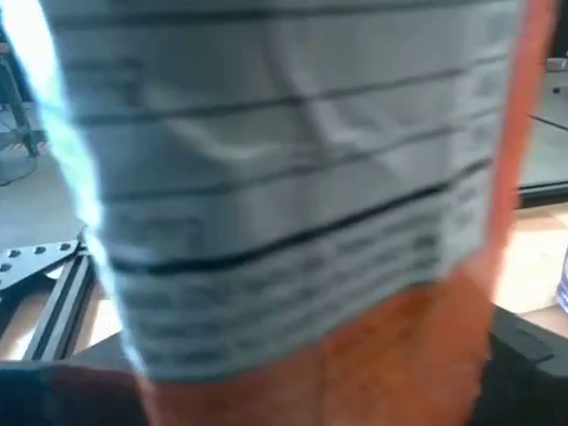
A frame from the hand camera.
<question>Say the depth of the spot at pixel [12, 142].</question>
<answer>312.4 cm.</answer>
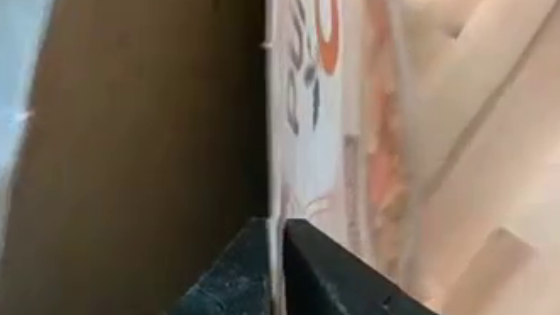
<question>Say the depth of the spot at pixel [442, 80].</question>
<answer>36.9 cm.</answer>
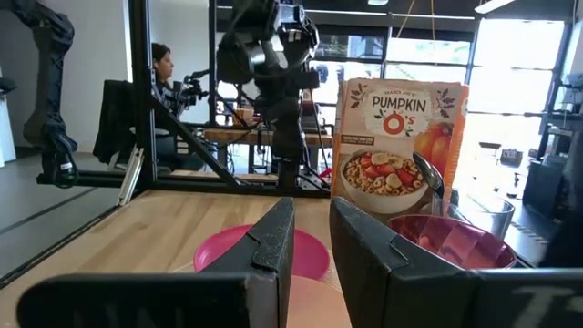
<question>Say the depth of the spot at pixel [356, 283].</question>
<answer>8.0 cm.</answer>
